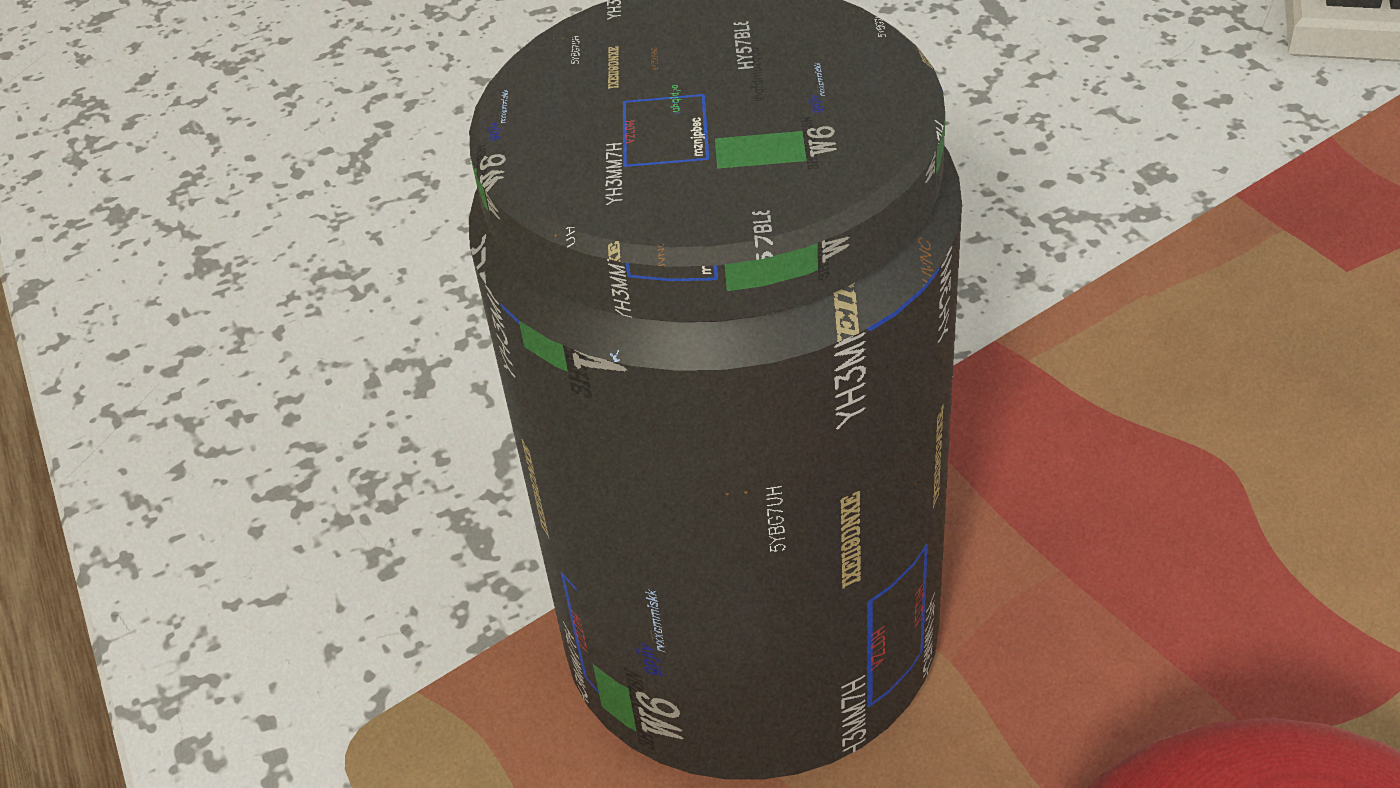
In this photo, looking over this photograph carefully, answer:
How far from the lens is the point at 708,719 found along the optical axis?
308 millimetres

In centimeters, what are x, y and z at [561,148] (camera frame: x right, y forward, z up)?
(-2.2, 24.7, 3.9)

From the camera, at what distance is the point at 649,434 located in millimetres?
251

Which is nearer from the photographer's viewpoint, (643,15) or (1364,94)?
(643,15)

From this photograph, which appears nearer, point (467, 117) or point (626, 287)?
point (626, 287)

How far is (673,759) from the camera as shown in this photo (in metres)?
0.323

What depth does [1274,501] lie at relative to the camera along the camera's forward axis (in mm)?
371

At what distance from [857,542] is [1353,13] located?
0.311m

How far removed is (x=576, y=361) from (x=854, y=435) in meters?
0.048

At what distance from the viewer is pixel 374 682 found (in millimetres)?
356

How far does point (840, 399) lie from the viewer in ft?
0.819

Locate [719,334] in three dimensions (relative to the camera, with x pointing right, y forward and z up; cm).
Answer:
(0.3, 23.8, 0.9)

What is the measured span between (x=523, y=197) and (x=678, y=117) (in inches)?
1.18

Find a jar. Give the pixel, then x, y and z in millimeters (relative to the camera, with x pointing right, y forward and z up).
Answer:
[728,364], at (4, 238, 4)

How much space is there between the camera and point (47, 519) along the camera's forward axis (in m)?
1.561

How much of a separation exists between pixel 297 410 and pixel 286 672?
3.38 inches

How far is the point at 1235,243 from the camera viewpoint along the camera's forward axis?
43.6 cm

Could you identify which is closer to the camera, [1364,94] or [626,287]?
[626,287]
